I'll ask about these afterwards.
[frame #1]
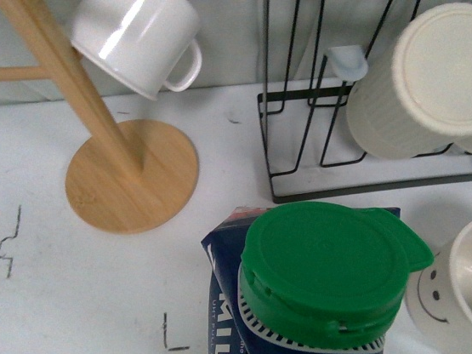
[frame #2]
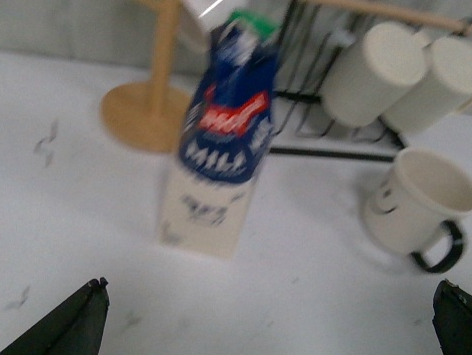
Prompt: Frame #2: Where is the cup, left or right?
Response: Right

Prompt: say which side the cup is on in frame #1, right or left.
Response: Left

